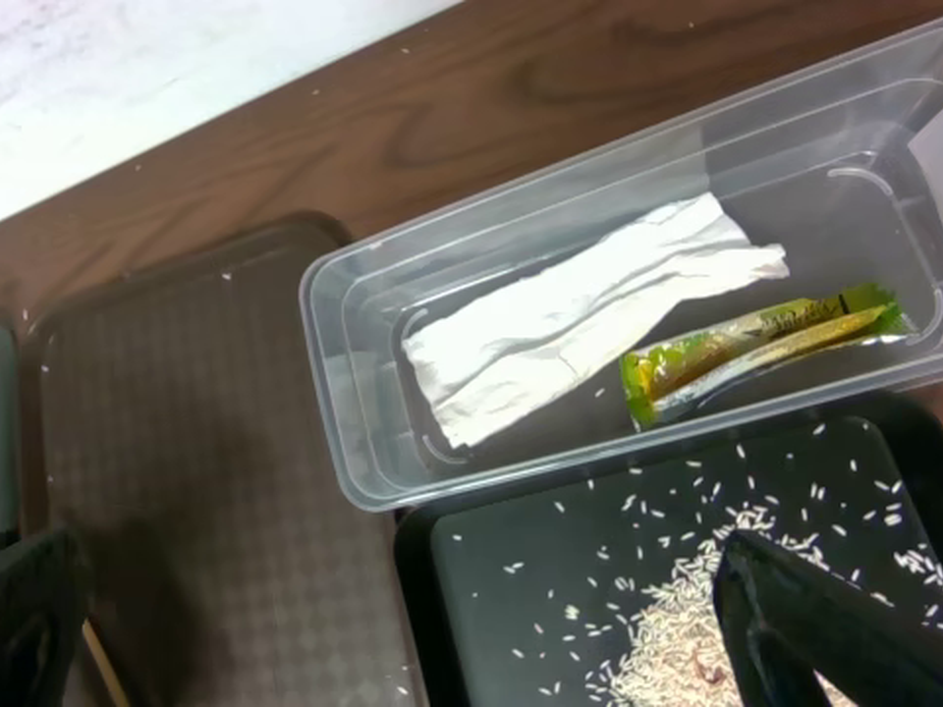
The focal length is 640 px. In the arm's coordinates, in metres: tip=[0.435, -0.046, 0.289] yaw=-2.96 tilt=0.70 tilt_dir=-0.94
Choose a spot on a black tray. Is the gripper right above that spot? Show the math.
Black tray: pixel (480, 605)
Where the gripper would land: (571, 503)
Error right in the picture ≈ -0.055 m
Error up in the picture ≈ -0.060 m
Picture right, in the arm's axes = (cos(yaw), sin(yaw)) = (cos(-2.96), sin(-2.96)) = (-0.984, -0.181)
Picture up, in the arm's axes = (-sin(yaw), cos(yaw)) = (0.181, -0.984)
Move = error right * picture right + error up * picture up = -0.055 * (-0.984, -0.181) + (-0.060) * (0.181, -0.984) = (0.043, 0.069) m
New position = tip + move = (0.435, -0.046) + (0.043, 0.069) = (0.478, 0.023) m
Distance to move = sqrt(0.043^2 + 0.069^2) = 0.081 m
Lined up (within 0.02 m)? 0.081 >= 0.02, so no
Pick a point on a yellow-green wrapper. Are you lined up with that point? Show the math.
Yellow-green wrapper: pixel (676, 372)
Where the gripper would land: (571, 503)
Error right in the picture ≈ 0.060 m
Error up in the picture ≈ 0.070 m
Picture right, in the arm's axes = (cos(yaw), sin(yaw)) = (cos(-2.96), sin(-2.96)) = (-0.984, -0.181)
Picture up, in the arm's axes = (-sin(yaw), cos(yaw)) = (0.181, -0.984)
Move = error right * picture right + error up * picture up = 0.060 * (-0.984, -0.181) + 0.070 * (0.181, -0.984) = (-0.046, -0.080) m
New position = tip + move = (0.435, -0.046) + (-0.046, -0.080) = (0.389, -0.126) m
Distance to move = sqrt((-0.046)^2 + (-0.080)^2) = 0.092 m
Lined up (within 0.02 m)? 0.092 >= 0.02, so no
